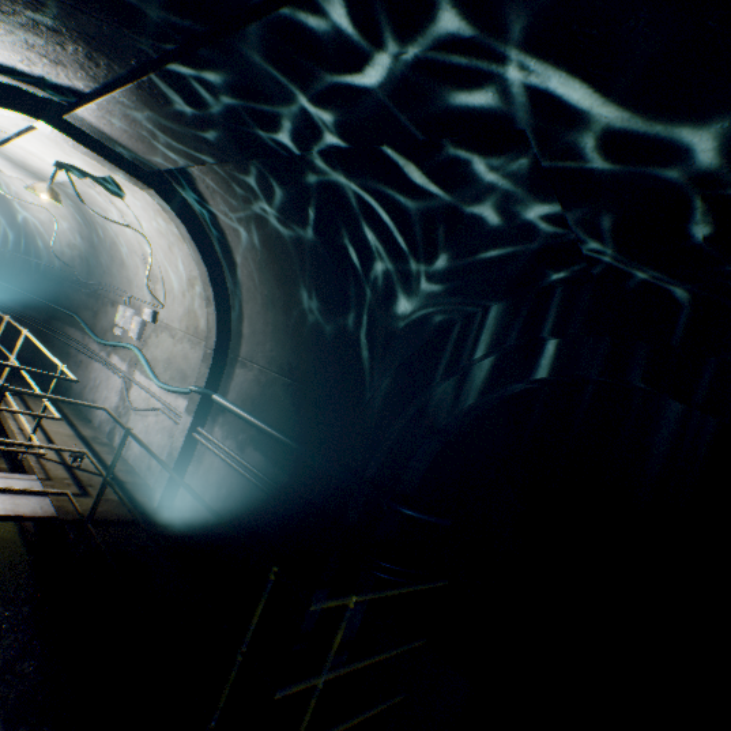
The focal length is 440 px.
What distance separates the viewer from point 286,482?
476 cm

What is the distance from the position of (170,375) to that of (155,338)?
102 centimetres

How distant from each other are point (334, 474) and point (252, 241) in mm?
2635

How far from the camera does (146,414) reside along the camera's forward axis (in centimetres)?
716

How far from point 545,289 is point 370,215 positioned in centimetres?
151

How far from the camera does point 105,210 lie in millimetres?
7549

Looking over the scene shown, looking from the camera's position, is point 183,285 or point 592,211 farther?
point 183,285

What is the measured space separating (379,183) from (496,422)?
227 centimetres

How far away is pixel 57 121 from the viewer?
414 centimetres

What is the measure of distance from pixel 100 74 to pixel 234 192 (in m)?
1.32

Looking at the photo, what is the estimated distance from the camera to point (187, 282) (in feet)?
21.8

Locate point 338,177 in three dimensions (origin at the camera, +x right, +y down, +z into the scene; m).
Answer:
(-0.19, -1.35, 3.16)

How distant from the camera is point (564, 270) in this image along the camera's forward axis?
10.4ft

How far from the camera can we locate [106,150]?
14.6 feet

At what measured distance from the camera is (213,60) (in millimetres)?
2339

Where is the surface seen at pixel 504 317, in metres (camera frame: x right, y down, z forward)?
(1.17, -0.40, 3.64)

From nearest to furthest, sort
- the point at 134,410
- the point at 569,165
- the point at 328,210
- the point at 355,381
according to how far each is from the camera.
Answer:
the point at 569,165, the point at 328,210, the point at 355,381, the point at 134,410

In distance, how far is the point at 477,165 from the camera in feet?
7.75

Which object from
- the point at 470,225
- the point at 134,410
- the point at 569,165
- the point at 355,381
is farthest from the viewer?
the point at 134,410

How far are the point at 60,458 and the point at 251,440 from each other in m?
3.01

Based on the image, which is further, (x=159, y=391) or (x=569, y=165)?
(x=159, y=391)

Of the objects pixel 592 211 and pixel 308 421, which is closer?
pixel 592 211

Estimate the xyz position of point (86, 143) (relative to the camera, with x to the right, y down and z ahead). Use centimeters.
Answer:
(-270, -215, 433)
